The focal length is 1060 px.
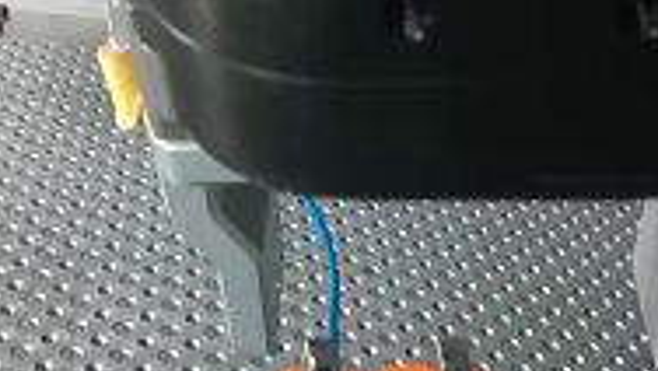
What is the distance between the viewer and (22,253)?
51.8 centimetres

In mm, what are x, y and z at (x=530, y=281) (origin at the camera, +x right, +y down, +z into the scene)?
(106, 51, 554)

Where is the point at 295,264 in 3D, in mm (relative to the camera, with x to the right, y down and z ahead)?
(-17, 40, 538)

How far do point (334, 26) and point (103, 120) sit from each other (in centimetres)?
59.8

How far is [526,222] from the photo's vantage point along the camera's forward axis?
2.014ft

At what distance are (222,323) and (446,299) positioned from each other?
0.380 ft

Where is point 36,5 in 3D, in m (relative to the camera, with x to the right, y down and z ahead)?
(-0.222, -0.136, 0.841)

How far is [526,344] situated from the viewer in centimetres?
50.0

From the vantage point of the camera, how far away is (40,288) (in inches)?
19.42

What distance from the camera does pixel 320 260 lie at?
1.784ft

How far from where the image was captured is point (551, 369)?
0.48m

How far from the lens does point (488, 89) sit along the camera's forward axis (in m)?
0.08

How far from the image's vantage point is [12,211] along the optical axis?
0.56 metres

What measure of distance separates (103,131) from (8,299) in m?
0.19

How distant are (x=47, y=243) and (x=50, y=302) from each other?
5.2cm

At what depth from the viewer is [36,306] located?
0.48 metres

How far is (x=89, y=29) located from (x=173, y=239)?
0.979ft
